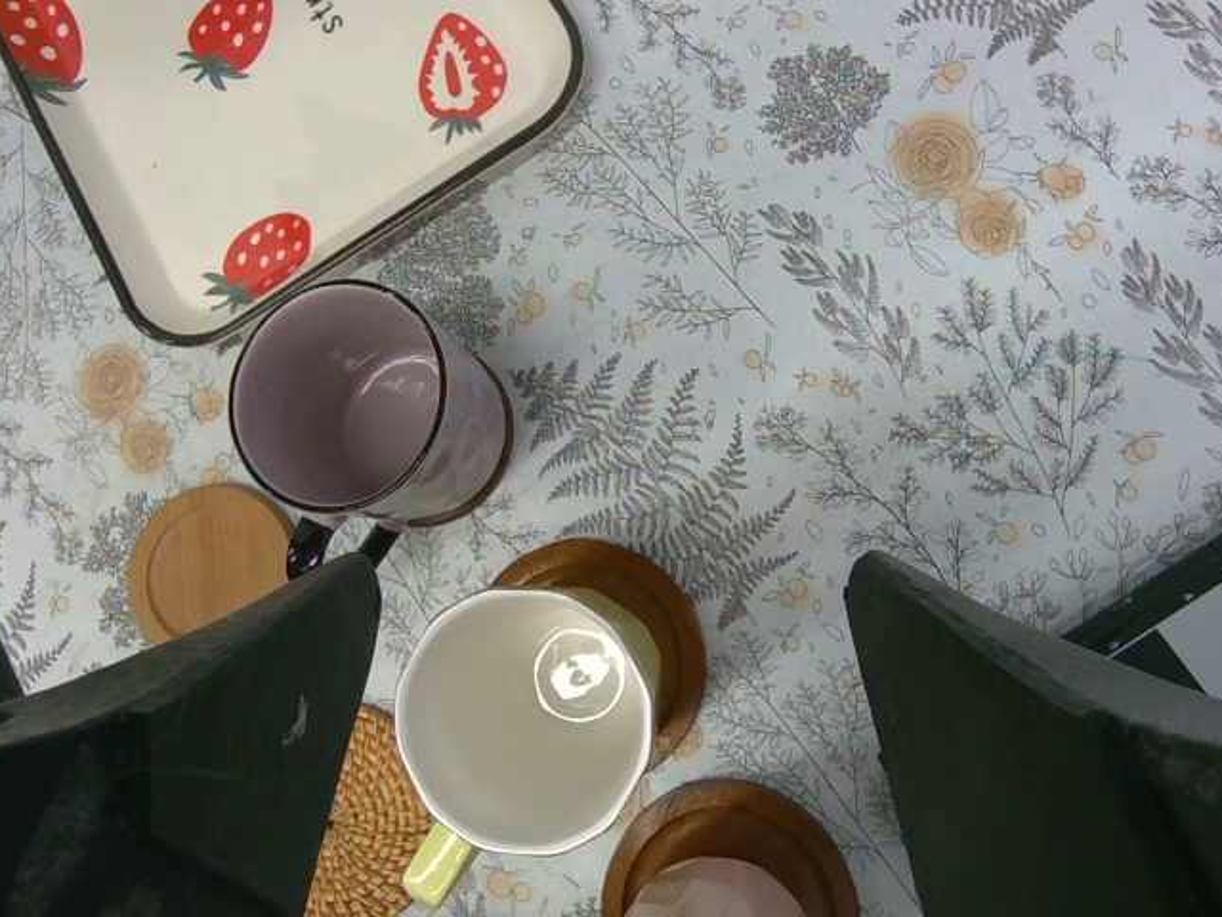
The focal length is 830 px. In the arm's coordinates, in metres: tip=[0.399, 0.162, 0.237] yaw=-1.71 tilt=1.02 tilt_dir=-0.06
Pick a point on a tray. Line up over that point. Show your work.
Tray: pixel (262, 125)
Where the gripper would land: (687, 577)
Gap right in the image ≈ -0.218 m
Gap up in the image ≈ 0.236 m
Image right, in the arm's axes = (cos(yaw), sin(yaw)) = (cos(-1.71), sin(-1.71)) = (-0.139, -0.990)
Image up, in the arm's axes = (-sin(yaw), cos(yaw)) = (0.990, -0.139)
Move = gap right × image right + gap up × image up = -0.218 × (-0.139, -0.990) + 0.236 × (0.990, -0.139) = (0.264, 0.183) m
Goal = tip + move = (0.399, 0.162) + (0.264, 0.183) = (0.663, 0.345) m
Length of the move = √(0.264² + 0.183²) = 0.321 m
Already lined up (within 0.02 m)? 0.321 ≥ 0.02, so no
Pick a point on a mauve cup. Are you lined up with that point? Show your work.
Mauve cup: pixel (369, 405)
Where the gripper would land: (687, 577)
Gap right in the image ≈ -0.151 m
Gap up in the image ≈ 0.084 m
Image right, in the arm's axes = (cos(yaw), sin(yaw)) = (cos(-1.71), sin(-1.71)) = (-0.139, -0.990)
Image up, in the arm's axes = (-sin(yaw), cos(yaw)) = (0.990, -0.139)
Move = gap right × image right + gap up × image up = -0.151 × (-0.139, -0.990) + 0.084 × (0.990, -0.139) = (0.104, 0.138) m
Goal = tip + move = (0.399, 0.162) + (0.104, 0.138) = (0.503, 0.300) m
Length of the move = √(0.104² + 0.138²) = 0.173 m
Lined up (within 0.02 m)? 0.173 ≥ 0.02, so no
